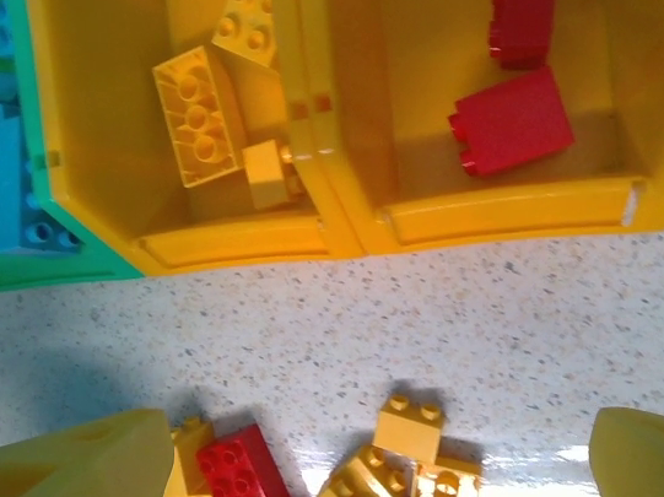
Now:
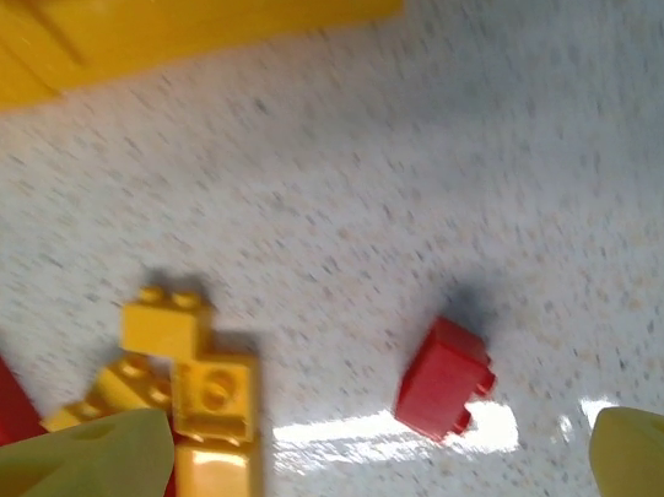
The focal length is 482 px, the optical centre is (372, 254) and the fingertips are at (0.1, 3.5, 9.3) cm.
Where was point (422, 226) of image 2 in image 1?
[640, 379]
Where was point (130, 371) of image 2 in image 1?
[375, 462]
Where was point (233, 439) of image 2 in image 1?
out of view
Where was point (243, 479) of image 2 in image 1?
out of view
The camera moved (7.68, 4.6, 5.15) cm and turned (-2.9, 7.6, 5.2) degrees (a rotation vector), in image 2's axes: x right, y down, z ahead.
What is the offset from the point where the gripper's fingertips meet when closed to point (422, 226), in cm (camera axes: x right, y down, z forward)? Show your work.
In image 1: (640, 379)
Lens distortion: small
Corrected for the turn = (640, 379) rotated by (2.9, -7.6, -5.2) degrees = (568, 326)
Shift in x = 568 - 422 = 146 px
Pixels from centre = 568 - 372 = 196 px
Depth = (focal length · move right - pixels from centre · move ahead) / shift = (482 · 7.68 - 196 · 5.15) / 146 = (3701.76 - 1009.4) / 146 = 2692.36 / 146 = 18.4 cm
Right of the camera = (x - centre x) · depth / focal length = (422 - 372) · 18.4 / 482 = 1.9 cm
Down from the camera = (y - centre y) · depth / focal length = (226 - 254) · 18.4 / 482 = -1.1 cm
Offset = (right, down, depth) - fingertips = (1.9, -1.1, 18.4) - (0.1, 3.5, 9.3) = (1.8, -4.6, 9.1) cm
Would the fingertips close on that exact spot? no
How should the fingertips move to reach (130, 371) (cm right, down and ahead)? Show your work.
In image 1: (375, 462)
Lens distortion: small
Corrected for the turn = (375, 462) rotated by (2.9, -7.6, -5.2) degrees = (329, 436)
Shift in x = 329 - 130 = 199 px
Pixels from centre = 329 - 372 = -43 px
Depth = (focal length · move right - pixels from centre · move ahead) / shift = (482 · 7.68 - (-43) · 5.15) / 199 = (3701.76 - (-221.45)) / 199 = 3923.21 / 199 = 19.7 cm
Right of the camera = (x - centre x) · depth / focal length = (130 - 372) · 19.7 / 482 = -9.9 cm
Down from the camera = (y - centre y) · depth / focal length = (371 - 254) · 19.7 / 482 = 4.8 cm
Offset = (right, down, depth) - fingertips = (-9.9, 4.8, 19.7) - (0.1, 3.5, 9.3) = (-10.0, 1.3, 10.4) cm
Would the fingertips close on that exact spot? no
